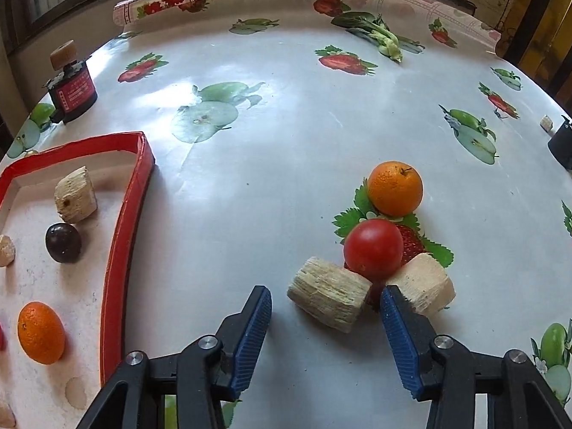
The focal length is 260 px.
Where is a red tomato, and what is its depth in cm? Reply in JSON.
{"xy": [373, 248], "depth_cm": 12.5}
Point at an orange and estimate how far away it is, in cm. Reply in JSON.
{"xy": [394, 187], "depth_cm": 14.8}
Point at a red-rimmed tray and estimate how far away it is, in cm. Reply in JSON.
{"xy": [124, 234], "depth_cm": 11.0}
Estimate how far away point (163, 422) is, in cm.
5.4
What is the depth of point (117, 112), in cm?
18.9
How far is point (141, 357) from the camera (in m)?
0.06
